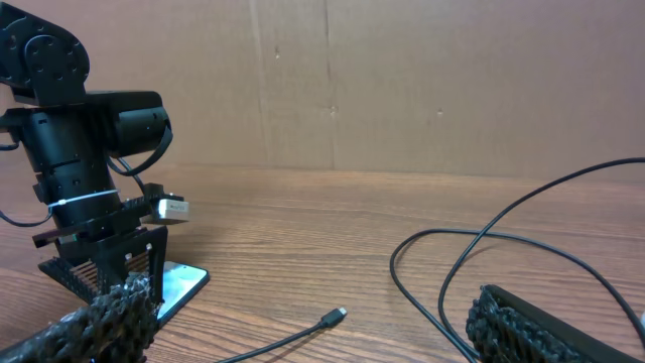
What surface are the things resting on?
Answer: A brown wooden tabletop
I need to know which of the surface at x=627, y=61 and the surface at x=182, y=122 is farther from the camera.
Answer: The surface at x=182, y=122, I'd say.
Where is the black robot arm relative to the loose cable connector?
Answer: The black robot arm is to the left of the loose cable connector.
What distance separates the spot at x=182, y=286 from the cardboard wall at x=404, y=82, in centimetres? Round it.
Answer: Straight line: 46 cm.
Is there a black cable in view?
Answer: Yes, there is.
Which one is closer to the lens, the surface at x=50, y=155 or the spot at x=182, y=286, in this image?
Answer: The surface at x=50, y=155.
